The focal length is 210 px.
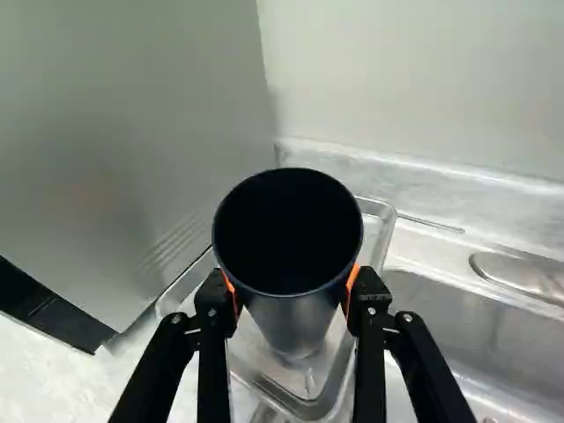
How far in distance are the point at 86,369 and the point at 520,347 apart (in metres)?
0.558

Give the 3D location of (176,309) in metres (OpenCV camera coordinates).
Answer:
(-0.149, 0.118, 0.275)

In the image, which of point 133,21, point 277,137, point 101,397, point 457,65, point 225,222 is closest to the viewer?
point 225,222

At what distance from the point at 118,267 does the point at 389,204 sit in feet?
1.244

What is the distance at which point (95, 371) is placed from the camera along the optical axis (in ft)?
0.776

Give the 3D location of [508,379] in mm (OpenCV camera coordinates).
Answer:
(340, 248, 311)

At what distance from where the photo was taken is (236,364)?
0.229m

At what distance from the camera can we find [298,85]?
36.5cm

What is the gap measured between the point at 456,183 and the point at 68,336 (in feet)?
1.670

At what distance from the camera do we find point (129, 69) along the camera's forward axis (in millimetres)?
172

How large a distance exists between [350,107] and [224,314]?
1.178 feet

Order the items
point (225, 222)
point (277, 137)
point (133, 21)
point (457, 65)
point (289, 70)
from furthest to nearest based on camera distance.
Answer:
point (277, 137)
point (289, 70)
point (457, 65)
point (133, 21)
point (225, 222)

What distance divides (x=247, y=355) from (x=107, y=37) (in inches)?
12.39

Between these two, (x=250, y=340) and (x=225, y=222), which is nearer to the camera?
(x=225, y=222)

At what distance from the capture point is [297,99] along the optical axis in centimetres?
38.0

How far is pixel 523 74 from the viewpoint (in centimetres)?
23.5

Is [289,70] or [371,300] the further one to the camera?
[289,70]

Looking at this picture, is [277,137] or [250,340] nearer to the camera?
[250,340]

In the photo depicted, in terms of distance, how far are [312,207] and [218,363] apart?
0.099 meters

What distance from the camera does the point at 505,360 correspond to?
29.9 centimetres

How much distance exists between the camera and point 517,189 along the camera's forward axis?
0.289 meters

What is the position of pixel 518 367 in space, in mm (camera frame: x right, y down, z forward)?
(336, 218, 294)

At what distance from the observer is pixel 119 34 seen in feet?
0.521
